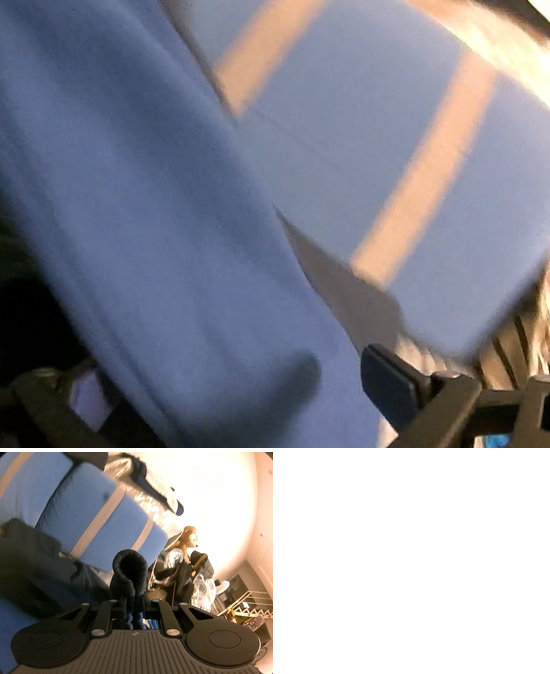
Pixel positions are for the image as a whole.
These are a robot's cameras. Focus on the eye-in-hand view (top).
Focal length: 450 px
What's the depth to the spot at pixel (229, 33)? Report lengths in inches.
Its depth is about 18.6 in.
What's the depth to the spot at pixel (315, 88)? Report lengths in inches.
Its depth is about 18.7 in.
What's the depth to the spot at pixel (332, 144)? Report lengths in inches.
Its depth is about 18.8 in.
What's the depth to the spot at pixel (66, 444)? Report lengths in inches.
Its depth is about 2.4 in.
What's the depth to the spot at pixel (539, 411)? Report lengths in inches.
Its depth is about 2.7 in.
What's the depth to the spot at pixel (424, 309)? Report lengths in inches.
Its depth is about 19.5 in.
